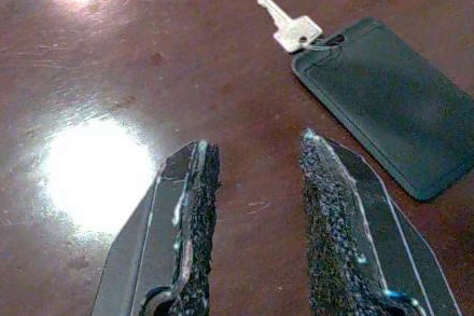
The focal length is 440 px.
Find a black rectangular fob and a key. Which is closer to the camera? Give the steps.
Black rectangular fob: pixel (399, 105), depth: about 23.1 cm
Key: pixel (290, 26), depth: about 27.2 cm
Compare the depths: 23.1 < 27.2
Closer: black rectangular fob
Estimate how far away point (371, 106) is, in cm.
23.3
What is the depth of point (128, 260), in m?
0.072
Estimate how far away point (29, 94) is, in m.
0.267
